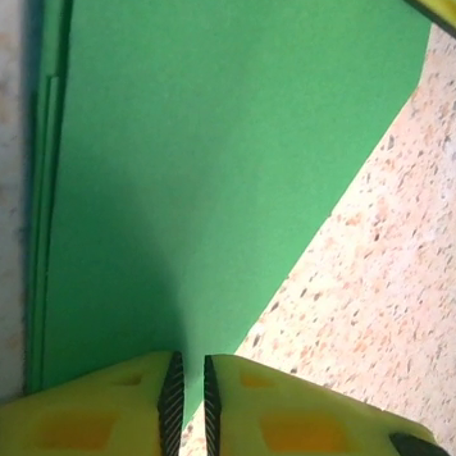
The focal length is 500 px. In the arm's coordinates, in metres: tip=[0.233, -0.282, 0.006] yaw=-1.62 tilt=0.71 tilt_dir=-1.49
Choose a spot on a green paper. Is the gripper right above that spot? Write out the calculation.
Green paper: pixel (242, 60)
Going straight down, the gripper lands at: (179, 370)
Gap right in the image ≈ 0.013 m
Gap up in the image ≈ 0.057 m
Image right, in the arm's axes = (cos(yaw), sin(yaw)) = (cos(-1.62), sin(-1.62)) = (-0.049, -0.999)
Image up, in the arm's axes = (-sin(yaw), cos(yaw)) = (0.999, -0.049)
Move = gap right × image right + gap up × image up = 0.013 × (-0.049, -0.999) + 0.057 × (0.999, -0.049) = (0.056, -0.016) m
Target = tip + move = (0.233, -0.282) + (0.056, -0.016) = (0.289, -0.298) m
Distance to move = √(0.056² + (-0.016)²) = 0.058 m
Lined up (within 0.02 m)? 0.058 ≥ 0.02, so no
